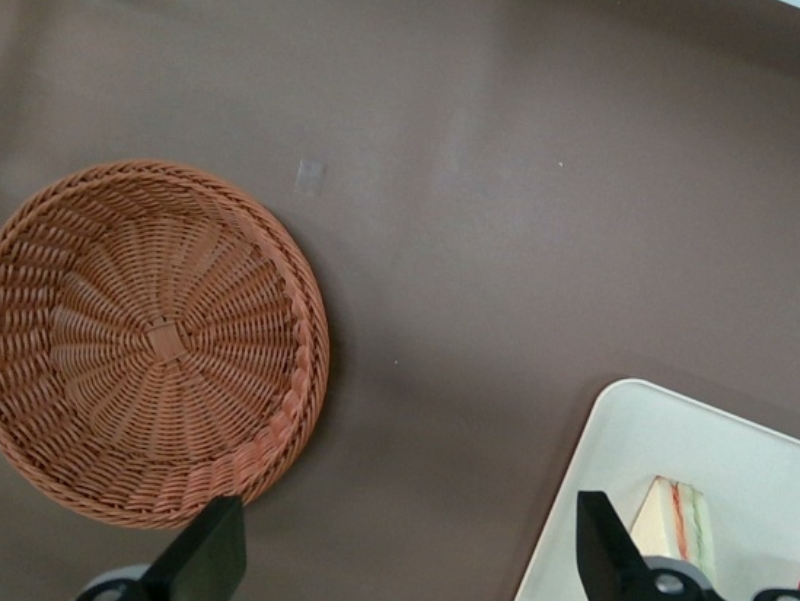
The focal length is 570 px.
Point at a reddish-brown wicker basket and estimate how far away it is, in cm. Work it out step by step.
Pixel: (146, 337)
Endpoints: (153, 162), (153, 527)
Apparent size = 527 − 162 = 365 px
True size ≈ 28.9 cm
Distance from the camera = focal length × true size ÷ apparent size = 570 × 28.9 ÷ 365 = 45.1 cm
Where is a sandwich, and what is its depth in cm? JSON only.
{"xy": [676, 521], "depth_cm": 47.2}
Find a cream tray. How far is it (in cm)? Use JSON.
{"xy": [765, 463], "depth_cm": 49.0}
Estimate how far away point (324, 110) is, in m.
0.49
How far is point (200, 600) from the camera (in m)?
0.12
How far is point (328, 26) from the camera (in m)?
0.49
